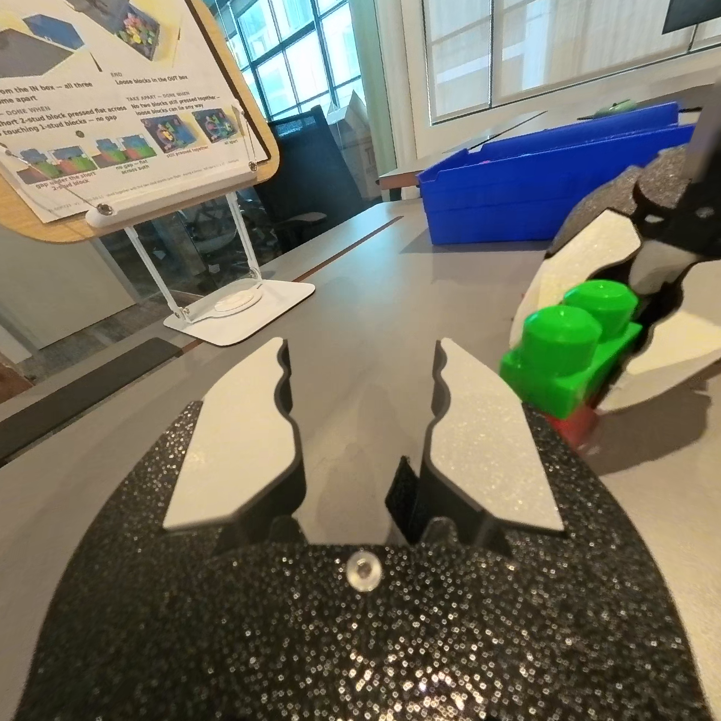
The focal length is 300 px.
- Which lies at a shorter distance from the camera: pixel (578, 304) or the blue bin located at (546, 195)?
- Measured from the camera, the closer of pixel (578, 304) and the blue bin located at (546, 195) is pixel (578, 304).
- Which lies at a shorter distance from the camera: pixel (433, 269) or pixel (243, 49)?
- Measured from the camera, the closer of pixel (433, 269) and pixel (243, 49) is pixel (433, 269).
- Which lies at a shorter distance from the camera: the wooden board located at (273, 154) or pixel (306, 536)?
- Measured from the camera, the closer of the wooden board located at (273, 154) and pixel (306, 536) is pixel (306, 536).
